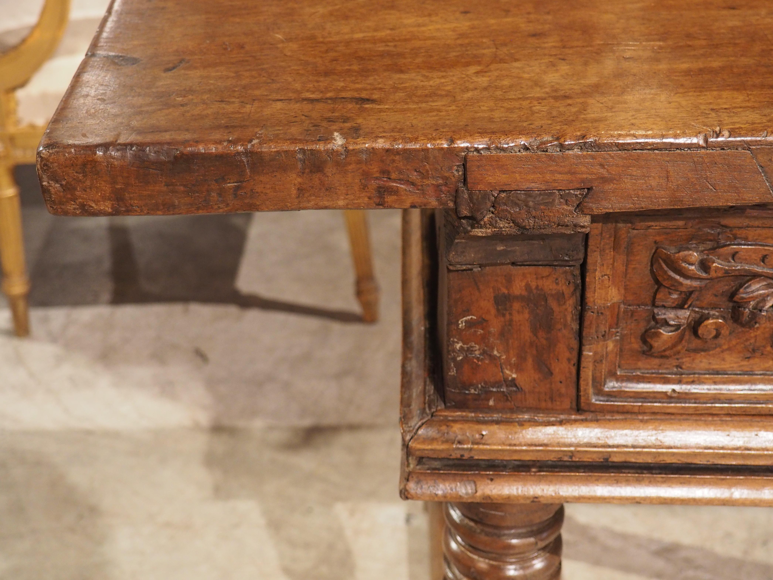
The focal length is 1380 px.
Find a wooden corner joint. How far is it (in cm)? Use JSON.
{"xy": [618, 179], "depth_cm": 113.0}
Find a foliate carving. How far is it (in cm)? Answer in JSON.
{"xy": [746, 301], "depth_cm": 121.4}
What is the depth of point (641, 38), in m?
1.25
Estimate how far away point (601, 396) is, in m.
1.25
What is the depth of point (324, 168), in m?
1.12
